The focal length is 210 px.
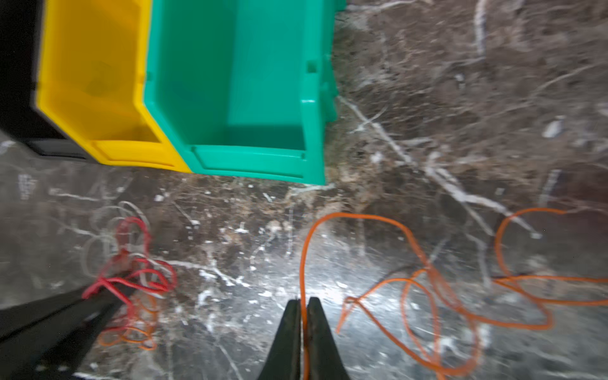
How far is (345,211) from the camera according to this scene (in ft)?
0.600

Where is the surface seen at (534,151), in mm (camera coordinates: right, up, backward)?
(159, 24, -146)

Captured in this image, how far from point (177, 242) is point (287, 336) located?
211 mm

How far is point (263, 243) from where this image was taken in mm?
205

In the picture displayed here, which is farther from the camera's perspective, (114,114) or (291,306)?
(114,114)

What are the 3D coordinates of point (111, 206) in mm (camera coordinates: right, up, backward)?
(-240, -21, -266)

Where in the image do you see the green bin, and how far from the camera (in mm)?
(246, 82), 207 mm

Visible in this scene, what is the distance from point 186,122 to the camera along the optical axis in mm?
165

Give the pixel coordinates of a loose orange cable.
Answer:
(362,216)

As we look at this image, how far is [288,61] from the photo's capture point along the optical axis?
196 millimetres

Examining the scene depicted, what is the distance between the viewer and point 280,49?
198mm

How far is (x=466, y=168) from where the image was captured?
0.516 feet

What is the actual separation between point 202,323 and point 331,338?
0.688 feet

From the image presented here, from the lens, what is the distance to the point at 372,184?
0.177 m

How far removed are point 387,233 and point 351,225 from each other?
0.095 ft

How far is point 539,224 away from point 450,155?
7.0cm

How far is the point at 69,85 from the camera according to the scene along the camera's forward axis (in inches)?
7.39

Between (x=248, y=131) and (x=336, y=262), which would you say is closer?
(x=336, y=262)
